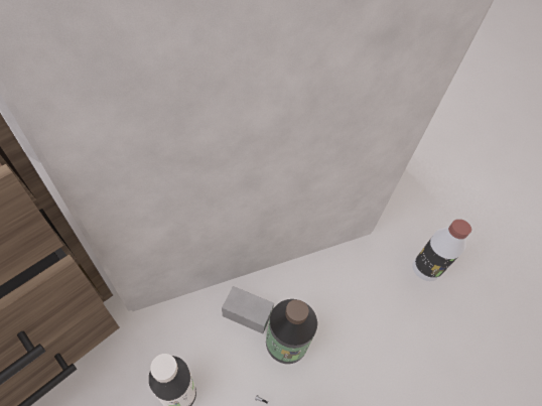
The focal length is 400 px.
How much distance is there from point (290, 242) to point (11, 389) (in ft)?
1.481

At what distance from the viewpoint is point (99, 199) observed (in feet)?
1.379

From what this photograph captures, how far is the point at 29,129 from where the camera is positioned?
0.326 meters

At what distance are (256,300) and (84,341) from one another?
26.5cm

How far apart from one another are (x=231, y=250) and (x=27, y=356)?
30.4 centimetres

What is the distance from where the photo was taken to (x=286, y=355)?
582 millimetres

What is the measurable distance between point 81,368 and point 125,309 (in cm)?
10.8

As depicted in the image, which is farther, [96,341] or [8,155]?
[96,341]

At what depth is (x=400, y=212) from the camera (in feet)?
2.687

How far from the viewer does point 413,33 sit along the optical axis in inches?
16.44

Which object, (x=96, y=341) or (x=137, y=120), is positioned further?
(x=96, y=341)

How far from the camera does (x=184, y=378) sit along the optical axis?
48.4 centimetres

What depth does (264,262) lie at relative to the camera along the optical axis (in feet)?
2.288

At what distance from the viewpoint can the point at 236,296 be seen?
641 mm

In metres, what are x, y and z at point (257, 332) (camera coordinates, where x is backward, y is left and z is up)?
(-0.646, 0.023, -0.215)

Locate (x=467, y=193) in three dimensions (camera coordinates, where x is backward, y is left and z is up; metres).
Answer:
(-0.861, -0.415, 0.018)

